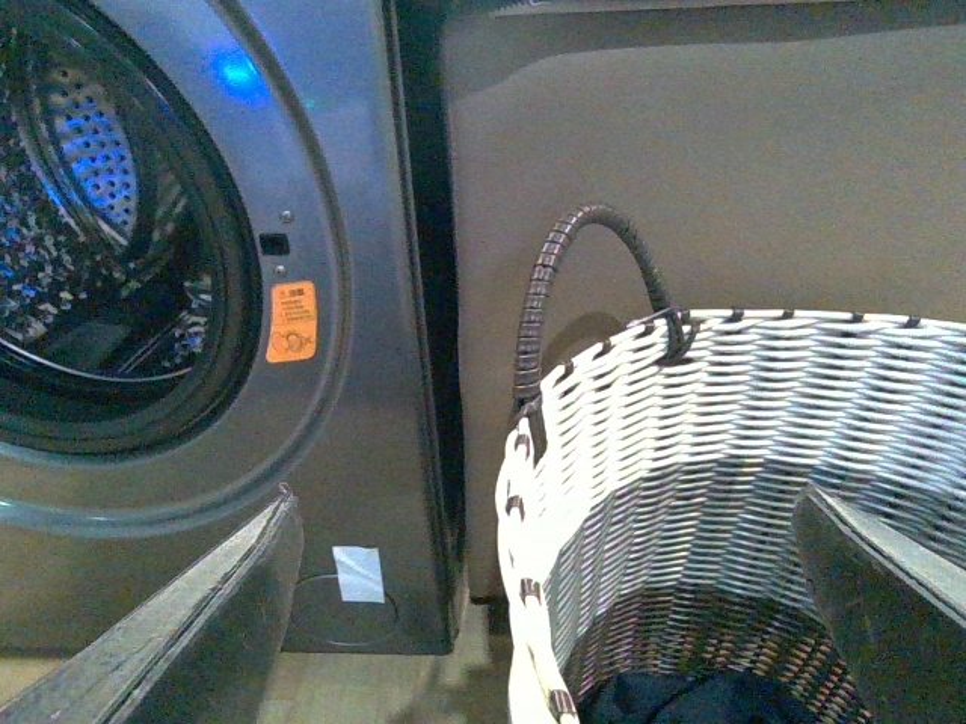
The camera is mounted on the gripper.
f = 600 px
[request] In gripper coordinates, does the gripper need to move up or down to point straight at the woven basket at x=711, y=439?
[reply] Down.
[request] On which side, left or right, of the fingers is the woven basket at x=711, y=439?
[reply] Right.
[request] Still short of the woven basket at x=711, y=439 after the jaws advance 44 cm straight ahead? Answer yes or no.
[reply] No.
